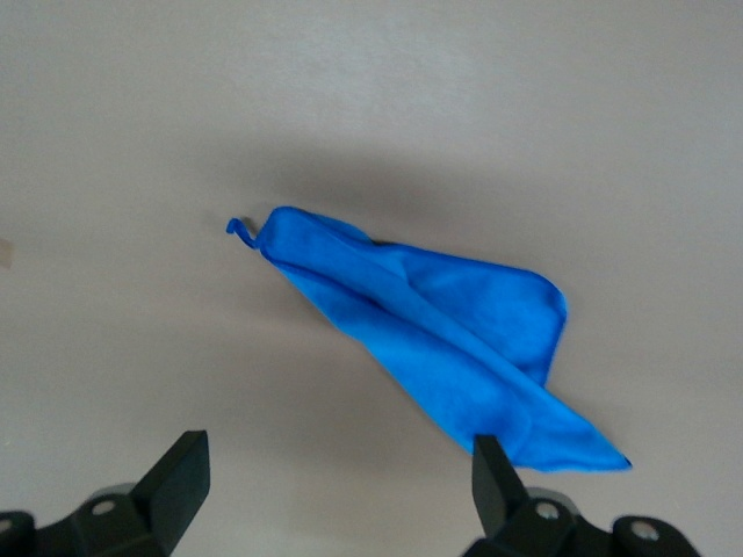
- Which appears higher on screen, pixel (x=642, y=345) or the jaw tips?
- pixel (x=642, y=345)
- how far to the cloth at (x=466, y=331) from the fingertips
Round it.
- 21 centimetres
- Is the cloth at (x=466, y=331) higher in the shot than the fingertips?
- yes
